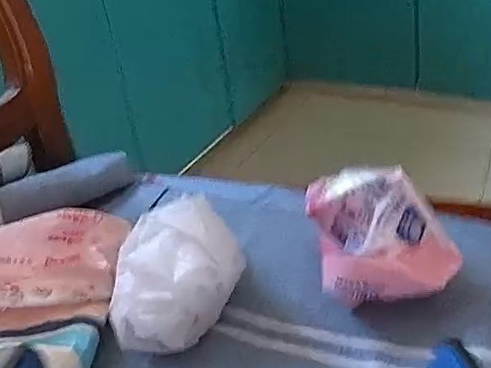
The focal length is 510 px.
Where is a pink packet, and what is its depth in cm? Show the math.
Pixel: (386, 247)
Endpoints: (369, 169), (398, 299)
Size in the image = sqrt((398 - 369)^2 + (299 - 169)^2) = 133 px
True size ≈ 6.3 cm
Depth = focal length * true size / size in the image = 510 * 6.3 / 133 = 24.2 cm
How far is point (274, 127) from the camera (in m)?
1.45
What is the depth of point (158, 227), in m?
0.25
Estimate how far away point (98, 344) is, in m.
0.28
